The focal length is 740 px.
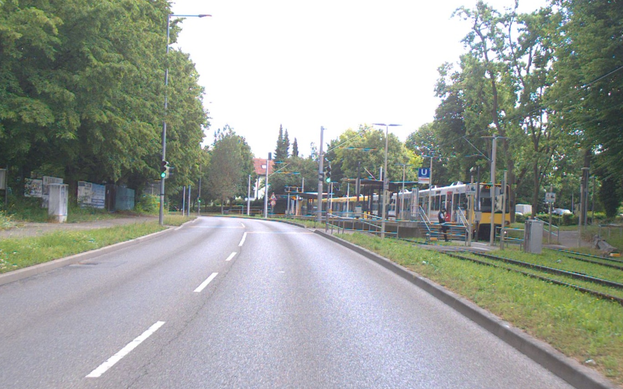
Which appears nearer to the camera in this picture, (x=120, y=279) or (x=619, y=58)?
(x=120, y=279)

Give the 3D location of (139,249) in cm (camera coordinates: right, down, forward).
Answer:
(-486, 149, 2110)

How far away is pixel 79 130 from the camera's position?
31.6 m

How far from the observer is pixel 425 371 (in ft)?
21.8

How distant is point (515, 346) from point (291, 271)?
8.29 meters

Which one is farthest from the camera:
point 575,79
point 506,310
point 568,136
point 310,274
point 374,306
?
point 568,136

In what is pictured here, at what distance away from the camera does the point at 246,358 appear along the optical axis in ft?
23.3

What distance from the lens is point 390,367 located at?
6792mm

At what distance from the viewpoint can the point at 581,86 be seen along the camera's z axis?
37.3 metres

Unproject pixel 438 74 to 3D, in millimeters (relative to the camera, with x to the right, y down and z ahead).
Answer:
(12681, -11413, 73783)

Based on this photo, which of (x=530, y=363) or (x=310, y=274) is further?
(x=310, y=274)

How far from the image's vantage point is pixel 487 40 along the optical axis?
61924mm

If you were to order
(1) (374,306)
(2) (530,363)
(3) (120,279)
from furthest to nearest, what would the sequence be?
(3) (120,279), (1) (374,306), (2) (530,363)

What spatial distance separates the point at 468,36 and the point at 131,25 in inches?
1501

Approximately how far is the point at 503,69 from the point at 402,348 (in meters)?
53.2

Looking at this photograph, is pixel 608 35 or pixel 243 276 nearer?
pixel 243 276

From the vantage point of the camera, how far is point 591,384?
19.4 feet

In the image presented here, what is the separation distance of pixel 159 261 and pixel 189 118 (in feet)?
119

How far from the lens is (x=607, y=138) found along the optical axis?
36.9 metres

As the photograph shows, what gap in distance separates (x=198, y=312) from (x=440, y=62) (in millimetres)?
66320

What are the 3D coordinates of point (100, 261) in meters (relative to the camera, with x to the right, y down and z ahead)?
(-4.82, 1.46, 17.05)

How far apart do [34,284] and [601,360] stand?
984cm

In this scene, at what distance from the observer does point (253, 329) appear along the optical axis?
8.81 metres
